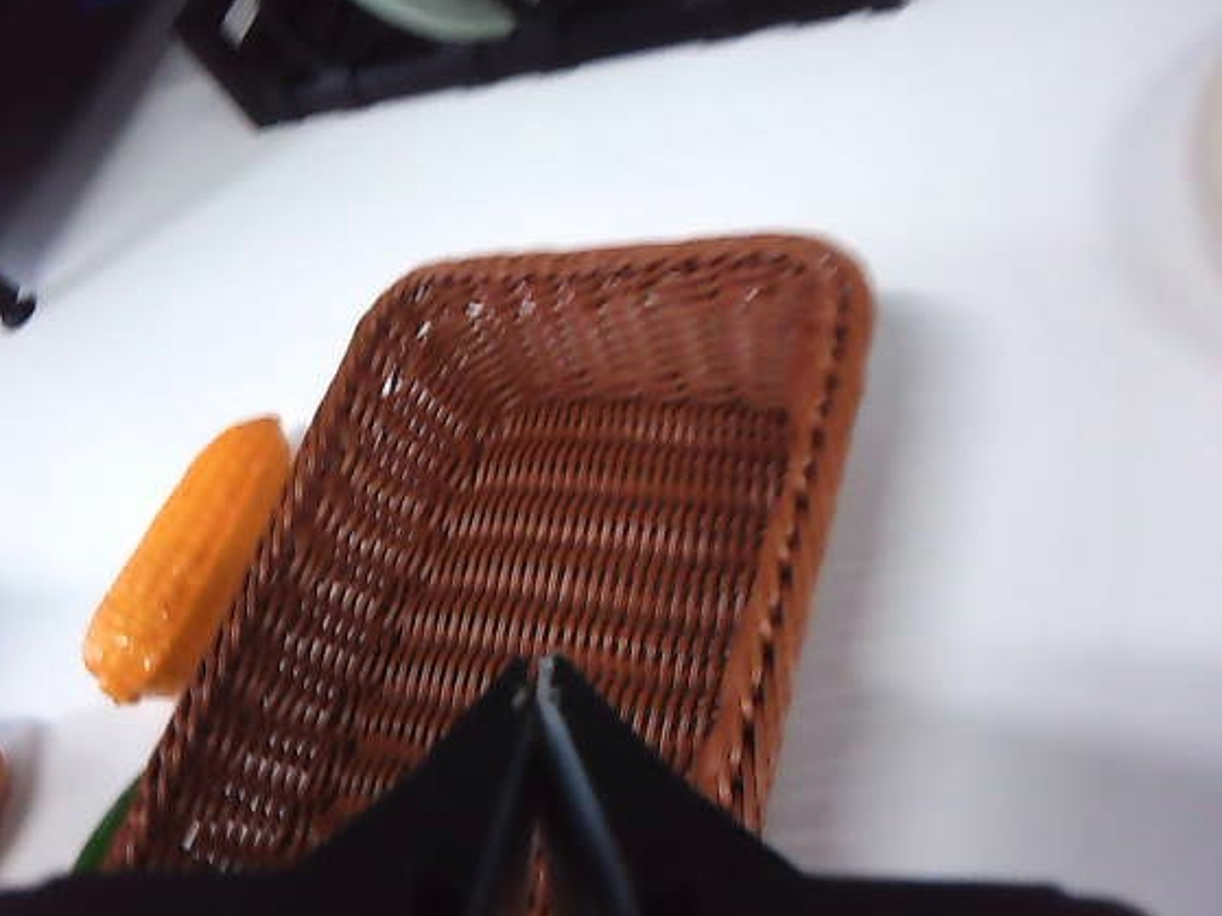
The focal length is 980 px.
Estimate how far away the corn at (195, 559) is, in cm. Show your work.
Physical size ≈ 12.4 cm
Edges: (112, 695), (279, 423)
Size in the image = √((279 − 112)² + (695 − 423)²) = 319 px
Distance = focal length × physical size ÷ size in the image = 980 × 12.4 ÷ 319 = 38.1 cm
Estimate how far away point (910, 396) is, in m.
0.337
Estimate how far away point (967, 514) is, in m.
0.309
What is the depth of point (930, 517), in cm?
31.3
